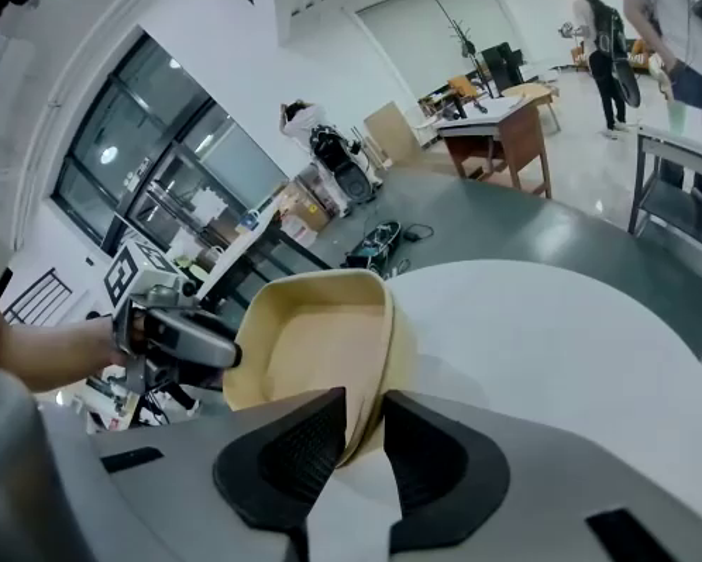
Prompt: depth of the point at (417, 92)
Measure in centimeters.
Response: Around 266.1 centimeters.

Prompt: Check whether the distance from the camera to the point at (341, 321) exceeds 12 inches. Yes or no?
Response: no

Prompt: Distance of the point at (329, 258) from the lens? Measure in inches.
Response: Maybe 80.6 inches.

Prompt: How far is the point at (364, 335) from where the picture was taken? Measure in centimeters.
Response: Roughly 14.7 centimeters.

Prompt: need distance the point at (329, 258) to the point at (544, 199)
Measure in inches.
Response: The distance is about 68.7 inches.

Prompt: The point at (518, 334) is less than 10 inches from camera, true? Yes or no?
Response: yes

